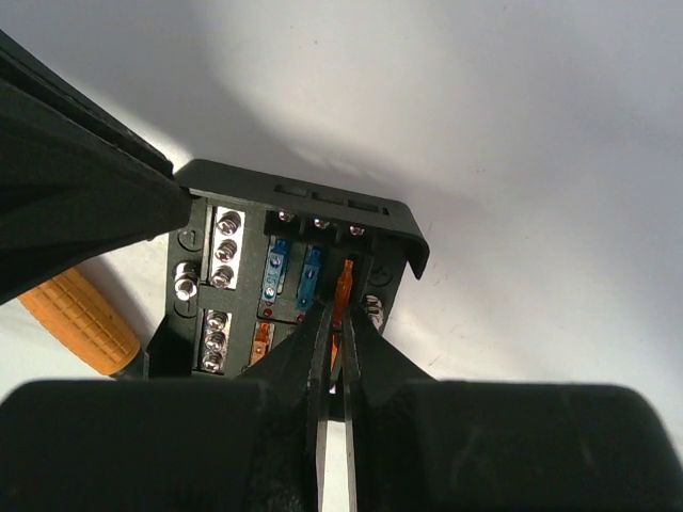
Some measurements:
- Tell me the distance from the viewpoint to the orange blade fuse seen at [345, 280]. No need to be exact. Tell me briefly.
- It's about 15cm away.
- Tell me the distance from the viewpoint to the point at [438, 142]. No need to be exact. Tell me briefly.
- It's about 15cm away.
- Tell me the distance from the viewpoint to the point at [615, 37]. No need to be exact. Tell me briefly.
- It's about 13cm away.
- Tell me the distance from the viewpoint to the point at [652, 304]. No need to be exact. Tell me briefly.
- It's about 18cm away.
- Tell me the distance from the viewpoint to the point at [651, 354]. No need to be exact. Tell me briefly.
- It's about 20cm away.
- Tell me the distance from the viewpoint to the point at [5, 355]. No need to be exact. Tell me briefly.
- It's about 20cm away.
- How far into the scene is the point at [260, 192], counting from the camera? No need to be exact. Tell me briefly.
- I'd say 14cm.
